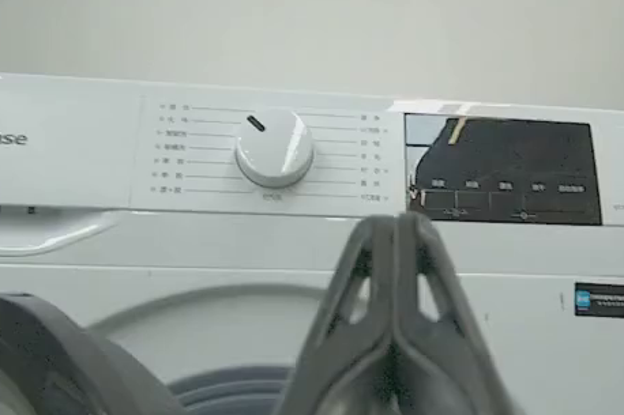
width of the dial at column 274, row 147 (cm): 5.7
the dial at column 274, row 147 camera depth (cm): 48.7
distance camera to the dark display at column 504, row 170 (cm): 51.4
